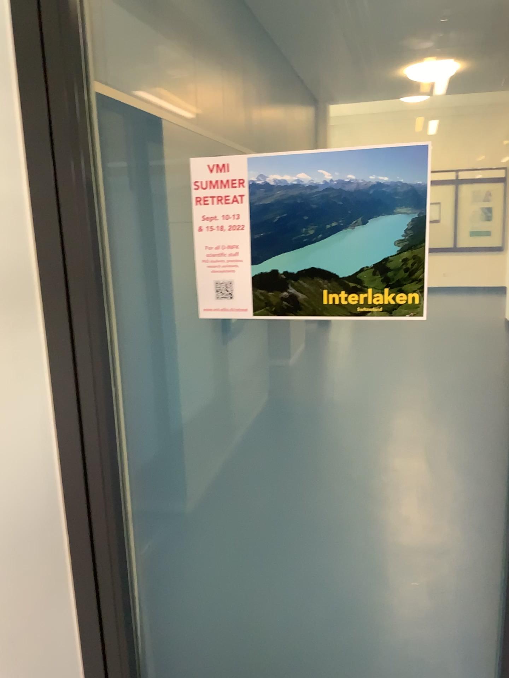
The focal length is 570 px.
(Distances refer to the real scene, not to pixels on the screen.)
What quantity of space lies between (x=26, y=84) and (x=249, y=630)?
2.05 meters

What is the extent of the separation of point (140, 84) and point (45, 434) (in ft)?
6.26

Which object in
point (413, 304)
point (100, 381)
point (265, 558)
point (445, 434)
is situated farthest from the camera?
point (445, 434)

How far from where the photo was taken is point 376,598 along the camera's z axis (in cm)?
238

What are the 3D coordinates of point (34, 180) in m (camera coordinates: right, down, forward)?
(-0.42, -0.29, 1.09)

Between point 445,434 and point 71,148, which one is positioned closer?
point 71,148

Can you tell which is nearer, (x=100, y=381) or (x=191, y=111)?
(x=100, y=381)

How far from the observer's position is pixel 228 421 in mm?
3918

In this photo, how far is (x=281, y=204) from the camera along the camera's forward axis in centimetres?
102

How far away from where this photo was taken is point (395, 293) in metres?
0.99

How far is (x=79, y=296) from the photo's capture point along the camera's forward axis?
3.62ft

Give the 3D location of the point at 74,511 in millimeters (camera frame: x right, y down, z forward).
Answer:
(-384, 385, 1219)

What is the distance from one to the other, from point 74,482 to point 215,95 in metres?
2.95

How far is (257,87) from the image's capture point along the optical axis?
4.49 metres

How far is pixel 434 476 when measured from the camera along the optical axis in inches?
137

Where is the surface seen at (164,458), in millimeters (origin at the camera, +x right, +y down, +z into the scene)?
(-490, 698, 3131)

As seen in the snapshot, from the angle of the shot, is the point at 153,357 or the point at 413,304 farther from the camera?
the point at 153,357

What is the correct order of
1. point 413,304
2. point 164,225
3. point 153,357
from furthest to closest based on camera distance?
point 153,357
point 164,225
point 413,304

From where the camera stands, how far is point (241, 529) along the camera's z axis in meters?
2.94

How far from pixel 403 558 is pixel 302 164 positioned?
2.23 metres

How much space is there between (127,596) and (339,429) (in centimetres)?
319

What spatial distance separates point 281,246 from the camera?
103cm

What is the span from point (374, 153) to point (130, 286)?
2153mm
